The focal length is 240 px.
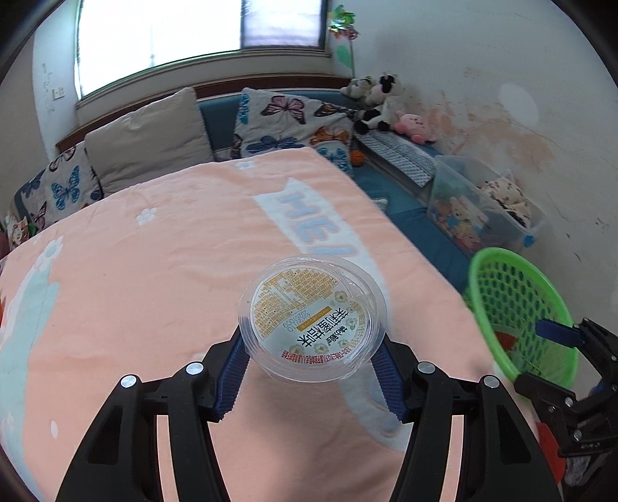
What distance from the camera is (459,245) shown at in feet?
2.394

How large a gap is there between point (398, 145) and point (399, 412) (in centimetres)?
114.6

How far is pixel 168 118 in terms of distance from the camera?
74.7cm

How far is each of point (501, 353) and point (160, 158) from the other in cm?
119.0

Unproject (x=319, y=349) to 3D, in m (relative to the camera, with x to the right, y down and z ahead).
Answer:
(0.005, 0.037, 0.095)

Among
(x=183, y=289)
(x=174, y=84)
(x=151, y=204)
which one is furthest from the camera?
(x=174, y=84)

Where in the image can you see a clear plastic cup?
(313, 316)

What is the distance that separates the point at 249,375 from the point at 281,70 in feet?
6.455

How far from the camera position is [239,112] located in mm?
912

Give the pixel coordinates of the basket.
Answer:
[513,278]

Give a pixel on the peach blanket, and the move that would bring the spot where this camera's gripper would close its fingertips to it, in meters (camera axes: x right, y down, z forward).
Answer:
[154,290], offset (-0.172, -0.004, 0.095)

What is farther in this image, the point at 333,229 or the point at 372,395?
the point at 333,229

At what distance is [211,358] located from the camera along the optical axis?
8.4cm

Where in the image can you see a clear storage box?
(475, 204)

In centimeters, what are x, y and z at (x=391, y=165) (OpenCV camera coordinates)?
(39.4, -46.4, 101.6)

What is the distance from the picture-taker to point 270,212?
32.8 centimetres

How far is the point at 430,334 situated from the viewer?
0.684 feet

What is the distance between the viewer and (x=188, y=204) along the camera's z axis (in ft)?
1.102

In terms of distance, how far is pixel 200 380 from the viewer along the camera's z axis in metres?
0.070

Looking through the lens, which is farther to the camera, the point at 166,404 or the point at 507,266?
the point at 507,266

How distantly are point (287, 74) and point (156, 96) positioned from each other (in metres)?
0.905

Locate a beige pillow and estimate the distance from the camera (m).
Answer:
(151, 139), 0.755 m
